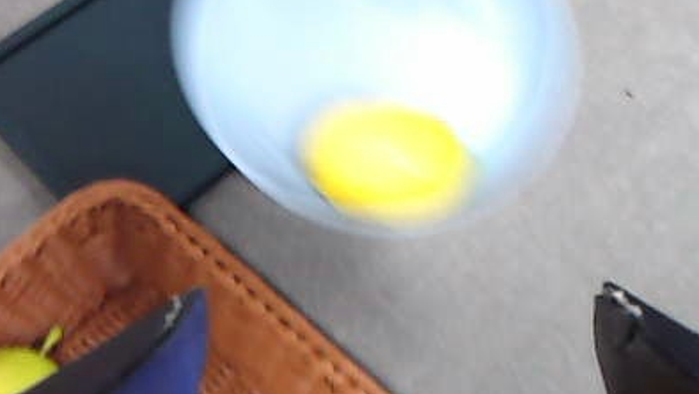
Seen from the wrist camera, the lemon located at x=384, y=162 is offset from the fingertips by 8 mm left.
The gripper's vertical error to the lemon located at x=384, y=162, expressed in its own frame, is 47 mm down.
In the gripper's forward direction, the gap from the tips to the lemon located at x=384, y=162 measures 188 mm.
